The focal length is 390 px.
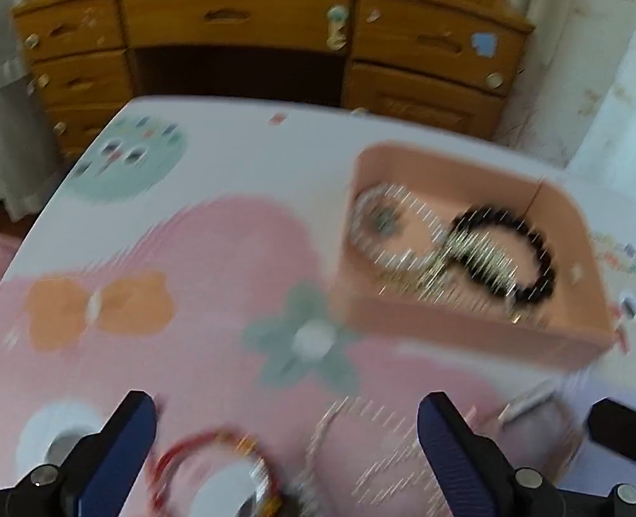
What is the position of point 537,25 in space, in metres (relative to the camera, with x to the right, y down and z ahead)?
(0.440, -0.466, 0.576)

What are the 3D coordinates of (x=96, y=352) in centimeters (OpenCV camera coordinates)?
(-13.0, 5.3, 19.7)

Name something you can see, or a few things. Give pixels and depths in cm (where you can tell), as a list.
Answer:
- table (221, 245): 25.2 cm
- black bead bracelet (505, 251)
- pink box (467, 321): 19.0 cm
- red cord bracelet (215, 488)
- silver chain bracelet (370, 481)

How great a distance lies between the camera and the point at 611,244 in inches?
11.81

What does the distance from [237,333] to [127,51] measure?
829 millimetres

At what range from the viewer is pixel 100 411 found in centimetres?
17.6

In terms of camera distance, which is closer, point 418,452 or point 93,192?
point 418,452

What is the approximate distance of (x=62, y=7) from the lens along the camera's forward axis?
611 millimetres

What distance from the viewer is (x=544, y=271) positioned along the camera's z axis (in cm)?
25.1

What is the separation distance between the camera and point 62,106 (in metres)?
0.841

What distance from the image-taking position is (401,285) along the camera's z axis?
239mm

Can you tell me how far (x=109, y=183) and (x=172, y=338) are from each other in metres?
0.159

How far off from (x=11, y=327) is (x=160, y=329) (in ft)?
0.372

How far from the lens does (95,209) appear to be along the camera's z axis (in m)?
0.265

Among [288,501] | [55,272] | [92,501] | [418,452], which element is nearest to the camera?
[92,501]

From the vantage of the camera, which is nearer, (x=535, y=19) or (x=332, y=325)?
(x=332, y=325)

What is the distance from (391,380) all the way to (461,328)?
4.8 cm

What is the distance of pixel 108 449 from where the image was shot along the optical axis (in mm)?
72
